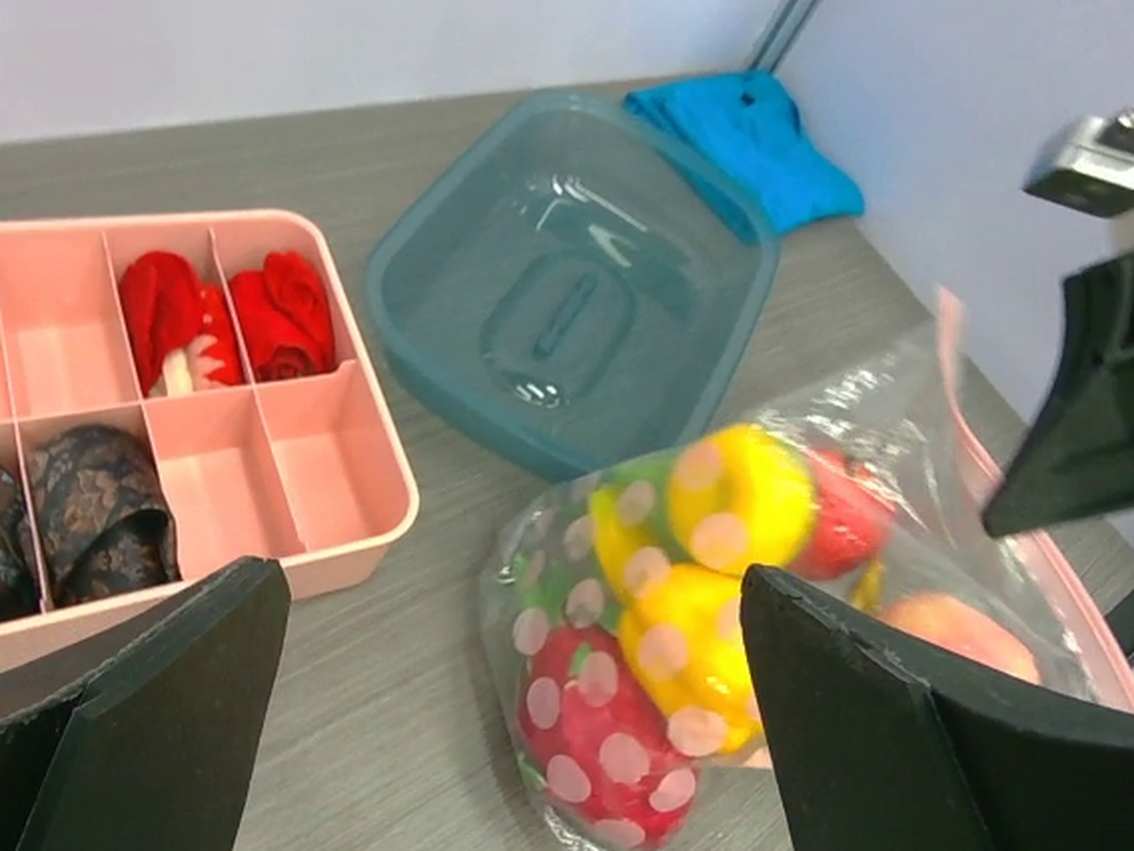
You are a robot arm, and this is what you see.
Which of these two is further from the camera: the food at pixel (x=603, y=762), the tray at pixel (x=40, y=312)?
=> The tray.
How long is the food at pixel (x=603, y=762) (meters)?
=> About 0.116 meters.
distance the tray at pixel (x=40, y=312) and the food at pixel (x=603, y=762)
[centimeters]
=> About 41.9 centimeters.
